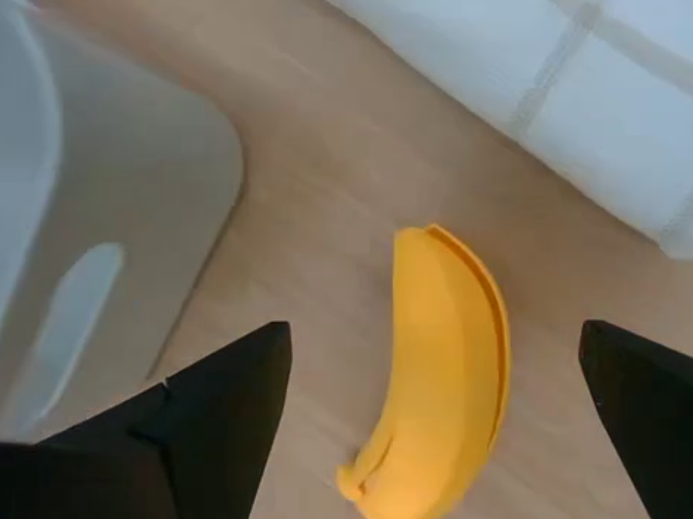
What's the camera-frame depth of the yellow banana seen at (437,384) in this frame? 13.4 centimeters
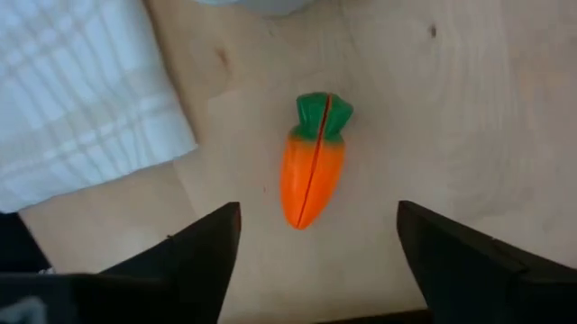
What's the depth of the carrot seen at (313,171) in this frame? 16.1 centimeters
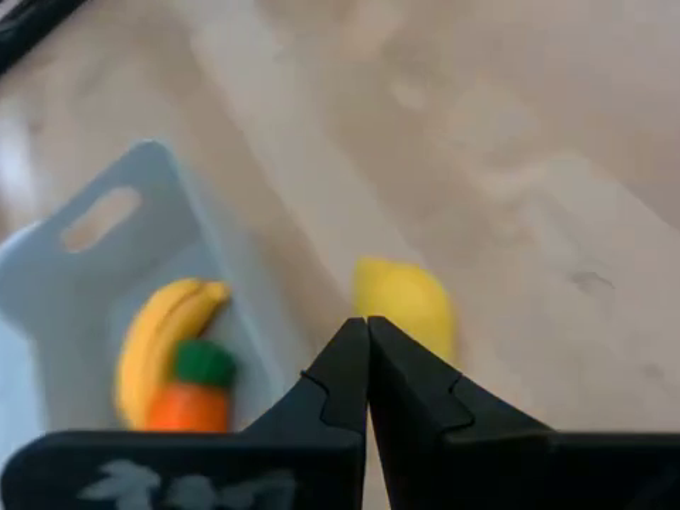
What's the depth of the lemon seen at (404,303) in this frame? 19.4 centimeters
